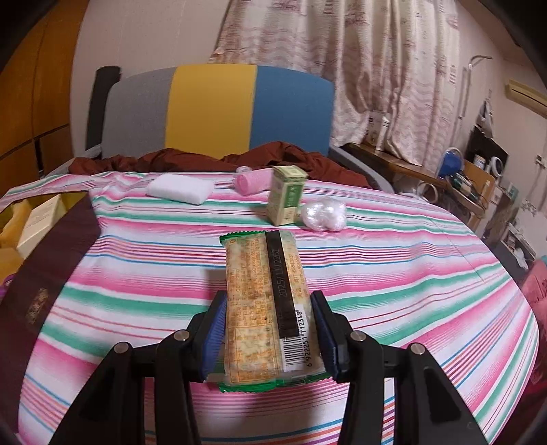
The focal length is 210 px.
distance from camera to the striped worktop near 410,274? Reply in plain English. That's 221 mm.
The cracker pack near 263,301 is how far from the camera? Reply in plain English. Around 108 mm.
What's the distance between the cracker pack near 263,301 and the striped worktop near 410,274? Reply in plain English. About 216 mm.
is pixel 248,124 nearer to camera compared to pixel 388,277
(yes/no) No
